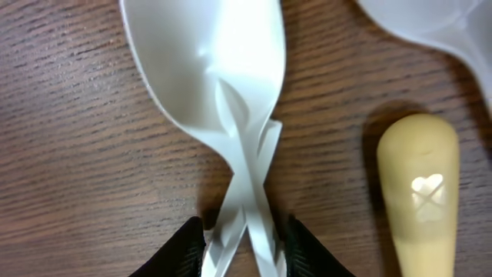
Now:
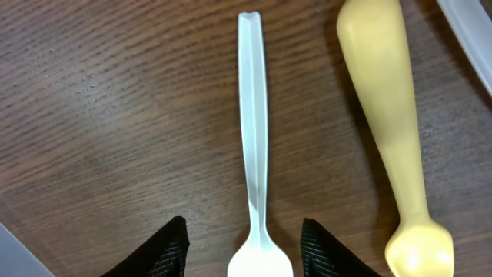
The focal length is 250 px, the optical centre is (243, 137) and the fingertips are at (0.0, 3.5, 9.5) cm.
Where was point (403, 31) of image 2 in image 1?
[457, 168]
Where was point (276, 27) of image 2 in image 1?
[305, 133]
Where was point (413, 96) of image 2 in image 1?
[454, 220]
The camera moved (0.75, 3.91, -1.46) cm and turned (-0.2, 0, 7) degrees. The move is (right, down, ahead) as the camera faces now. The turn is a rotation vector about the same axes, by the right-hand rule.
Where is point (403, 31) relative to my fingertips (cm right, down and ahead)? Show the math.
Same point in image 1: (457, 168)
Lens distortion: small
Without the rotation = (457, 168) rotated by (0.2, 0, -7) degrees = (459, 141)
Shift in y = 141 - 31 = 110 px
Pixels from centre = 141 - 137 = 4 px
Depth = (focal length * move down - pixels from centre * move ahead) / shift = (250 * 3.91 - 4 * (-1.46)) / 110 = (977.5 - (-5.84)) / 110 = 983.34 / 110 = 8.9 cm
Right of the camera = (x - centre x) * depth / focal length = (403 - 243) * 8.9 / 250 = 5.7 cm
Down from the camera = (y - centre y) * depth / focal length = (31 - 137) * 8.9 / 250 = -3.8 cm
From the fingertips = (right, down, depth) - fingertips = (5.7, -3.8, 8.9) - (0.0, 3.5, 9.5) = (5.7, -7.3, -0.6) cm
If I closed now, would that point be between the fingertips? no
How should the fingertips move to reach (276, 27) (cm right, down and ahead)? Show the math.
Same point in image 1: (305, 133)
Lens distortion: small
Without the rotation = (305, 133) rotated by (0.2, 0, -7) degrees = (304, 125)
Shift in y = 125 - 27 = 98 px
Pixels from centre = 125 - 137 = -12 px
Depth = (focal length * move down - pixels from centre * move ahead) / shift = (250 * 3.91 - (-12) * (-1.46)) / 98 = (977.5 - 17.52) / 98 = 959.98 / 98 = 9.8 cm
Right of the camera = (x - centre x) * depth / focal length = (276 - 243) * 9.8 / 250 = 1.3 cm
Down from the camera = (y - centre y) * depth / focal length = (27 - 137) * 9.8 / 250 = -4.3 cm
From the fingertips = (right, down, depth) - fingertips = (1.3, -4.3, 9.8) - (0.0, 3.5, 9.5) = (1.3, -7.8, 0.3) cm
If I closed now, would that point be between the fingertips? no
